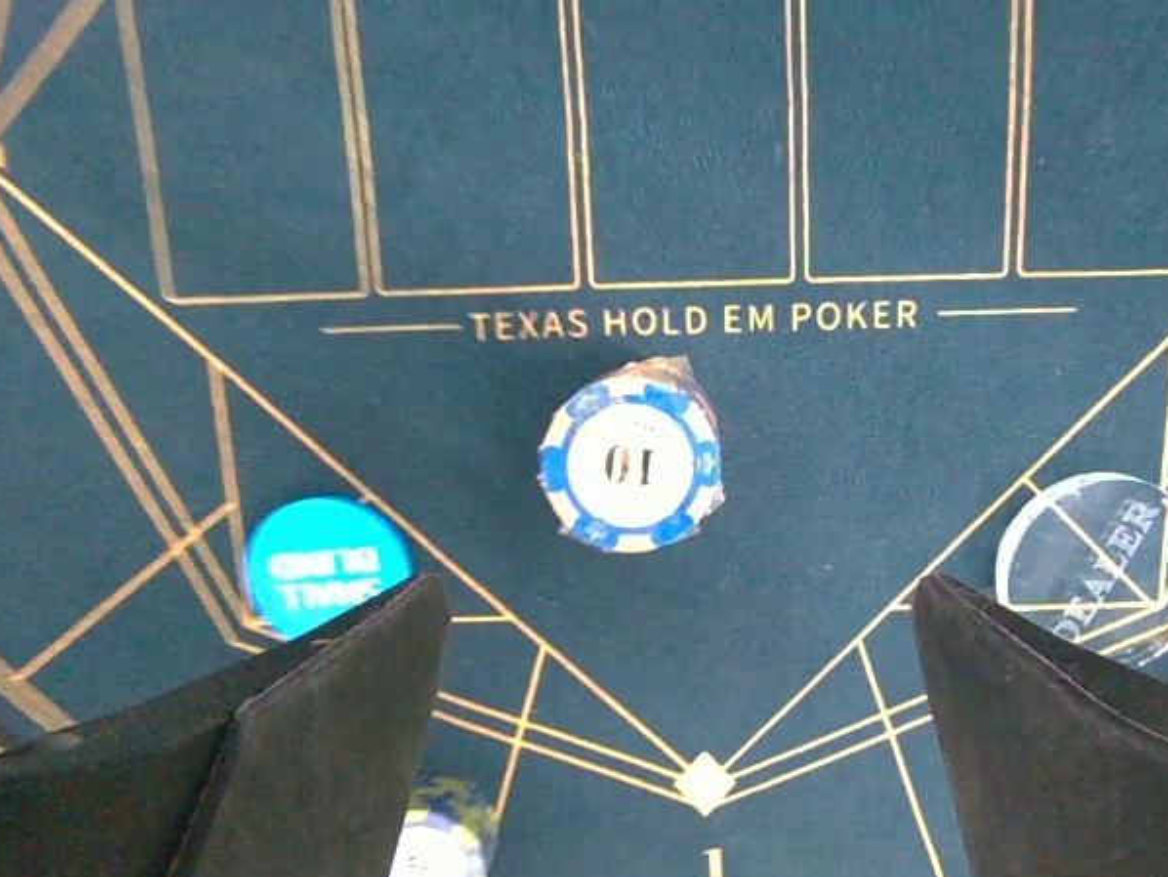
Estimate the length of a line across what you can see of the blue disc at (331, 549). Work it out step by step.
Real span ≈ 5.0 cm
Edges: (250, 593), (388, 520)
Span in the image = √((388 − 250)² + (593 − 520)²) = 156 px
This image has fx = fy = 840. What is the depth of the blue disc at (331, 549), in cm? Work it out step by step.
Distance from the camera = focal length × real span ÷ span in the image = 840 × 5.0 ÷ 156 = 26.9 cm
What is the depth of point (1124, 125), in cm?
23.9
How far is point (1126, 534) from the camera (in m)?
0.26
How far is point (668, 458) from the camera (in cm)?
19.0
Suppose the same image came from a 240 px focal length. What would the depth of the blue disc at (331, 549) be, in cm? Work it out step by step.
Distance from the camera = focal length × real span ÷ span in the image = 240 × 5.0 ÷ 156 = 7.7 cm
